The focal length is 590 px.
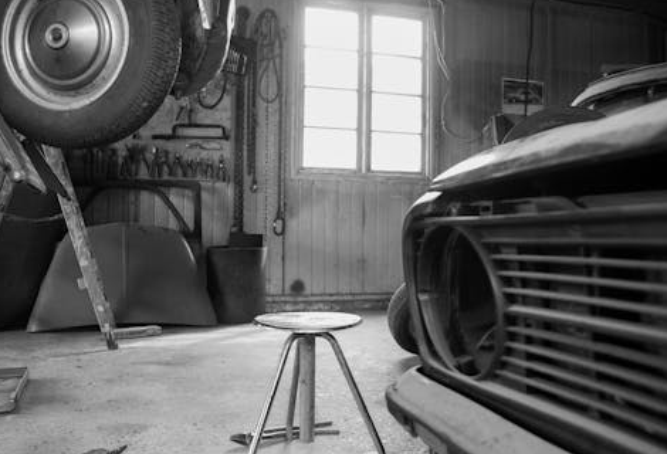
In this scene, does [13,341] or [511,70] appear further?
[511,70]

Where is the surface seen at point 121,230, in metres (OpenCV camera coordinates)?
(-1.55, 0.03, 4.25)

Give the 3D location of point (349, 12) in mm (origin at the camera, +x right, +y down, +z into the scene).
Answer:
(156, -2093, 5666)

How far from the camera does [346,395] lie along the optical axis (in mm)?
2574

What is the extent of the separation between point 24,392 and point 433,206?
2207 millimetres

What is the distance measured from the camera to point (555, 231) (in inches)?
32.0

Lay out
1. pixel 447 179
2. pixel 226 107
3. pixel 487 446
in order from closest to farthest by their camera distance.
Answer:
pixel 487 446 < pixel 447 179 < pixel 226 107

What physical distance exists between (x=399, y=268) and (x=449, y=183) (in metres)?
4.78

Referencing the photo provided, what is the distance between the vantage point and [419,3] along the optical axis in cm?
584

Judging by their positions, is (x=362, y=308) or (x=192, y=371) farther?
(x=362, y=308)

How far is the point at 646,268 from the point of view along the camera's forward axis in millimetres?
688

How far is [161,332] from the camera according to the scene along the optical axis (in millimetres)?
3978

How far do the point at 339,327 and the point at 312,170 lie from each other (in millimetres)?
3757

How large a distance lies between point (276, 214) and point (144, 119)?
11.0 ft

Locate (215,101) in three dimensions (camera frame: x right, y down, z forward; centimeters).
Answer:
(-105, -112, 515)

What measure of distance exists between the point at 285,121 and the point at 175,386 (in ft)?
10.6

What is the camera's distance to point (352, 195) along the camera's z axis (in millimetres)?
5583

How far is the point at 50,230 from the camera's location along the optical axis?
13.7 ft

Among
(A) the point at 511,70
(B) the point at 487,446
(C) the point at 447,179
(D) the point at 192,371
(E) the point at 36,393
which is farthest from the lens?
(A) the point at 511,70

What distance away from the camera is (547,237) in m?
0.82

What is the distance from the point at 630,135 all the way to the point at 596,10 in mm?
6929

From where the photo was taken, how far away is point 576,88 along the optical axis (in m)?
6.55

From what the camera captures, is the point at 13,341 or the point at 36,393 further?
the point at 13,341
